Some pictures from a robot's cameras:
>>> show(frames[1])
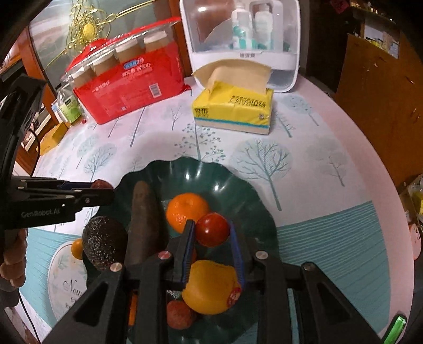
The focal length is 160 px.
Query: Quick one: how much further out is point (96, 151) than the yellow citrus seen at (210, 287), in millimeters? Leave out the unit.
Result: 201
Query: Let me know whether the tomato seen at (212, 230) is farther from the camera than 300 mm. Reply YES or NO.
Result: NO
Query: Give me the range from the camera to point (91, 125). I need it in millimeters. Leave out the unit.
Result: 394
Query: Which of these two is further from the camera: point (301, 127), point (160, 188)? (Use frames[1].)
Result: point (301, 127)
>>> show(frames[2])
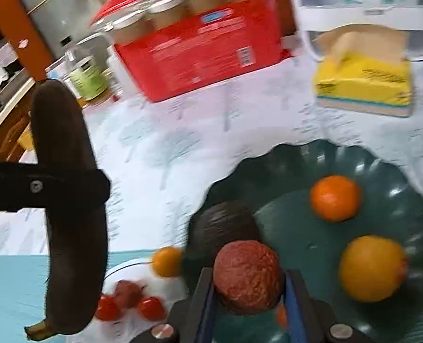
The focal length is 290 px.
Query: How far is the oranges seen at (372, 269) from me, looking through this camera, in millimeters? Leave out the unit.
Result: 174
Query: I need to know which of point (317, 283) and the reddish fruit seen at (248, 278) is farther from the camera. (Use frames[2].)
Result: point (317, 283)
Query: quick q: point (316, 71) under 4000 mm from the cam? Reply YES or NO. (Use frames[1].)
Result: YES
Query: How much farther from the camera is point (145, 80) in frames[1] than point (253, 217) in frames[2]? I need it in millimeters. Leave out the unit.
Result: 62
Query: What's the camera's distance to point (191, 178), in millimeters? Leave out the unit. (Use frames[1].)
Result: 204
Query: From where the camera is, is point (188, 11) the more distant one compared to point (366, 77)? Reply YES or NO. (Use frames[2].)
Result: YES
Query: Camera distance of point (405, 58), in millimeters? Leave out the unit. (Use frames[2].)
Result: 323
